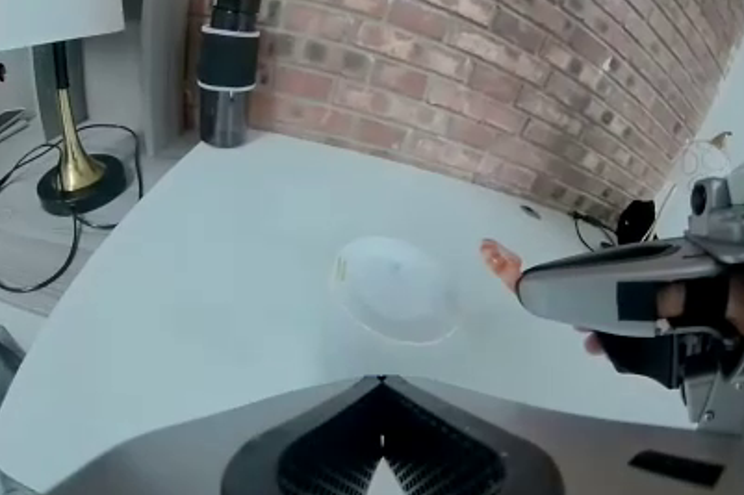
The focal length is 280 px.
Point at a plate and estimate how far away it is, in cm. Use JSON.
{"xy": [394, 286], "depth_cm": 30.1}
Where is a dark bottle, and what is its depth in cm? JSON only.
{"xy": [225, 63], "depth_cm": 33.2}
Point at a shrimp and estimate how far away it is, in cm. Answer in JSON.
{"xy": [500, 262], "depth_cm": 16.3}
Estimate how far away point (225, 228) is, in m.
0.29
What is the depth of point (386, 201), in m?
0.45
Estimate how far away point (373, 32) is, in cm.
42.5
